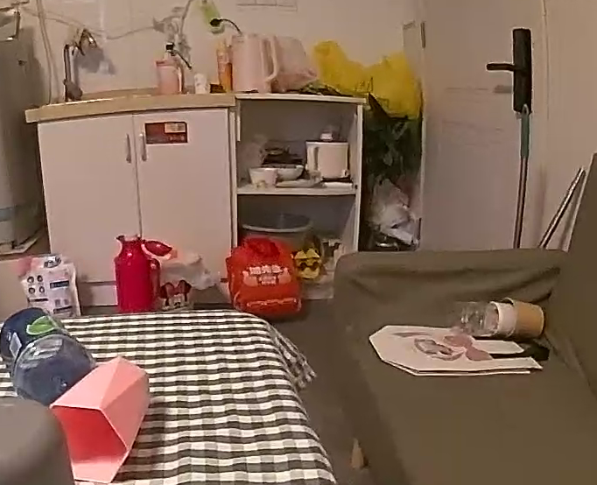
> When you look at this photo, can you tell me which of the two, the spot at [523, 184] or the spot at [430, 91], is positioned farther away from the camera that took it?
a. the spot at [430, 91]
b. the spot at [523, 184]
a
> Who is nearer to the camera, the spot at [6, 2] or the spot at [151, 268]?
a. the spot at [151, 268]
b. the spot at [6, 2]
a
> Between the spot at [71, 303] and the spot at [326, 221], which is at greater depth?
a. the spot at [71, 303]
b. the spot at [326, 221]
b
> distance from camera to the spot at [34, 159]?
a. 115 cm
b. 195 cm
b
